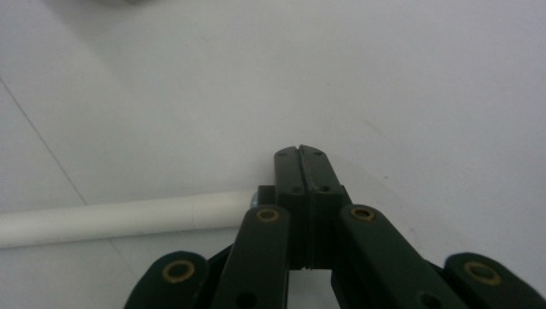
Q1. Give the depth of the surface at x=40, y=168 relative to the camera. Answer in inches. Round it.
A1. 5 inches

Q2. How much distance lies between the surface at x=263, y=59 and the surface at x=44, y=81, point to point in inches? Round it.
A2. 4 inches

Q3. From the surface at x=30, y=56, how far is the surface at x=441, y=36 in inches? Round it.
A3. 8 inches

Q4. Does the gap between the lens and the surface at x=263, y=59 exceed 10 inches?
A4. no

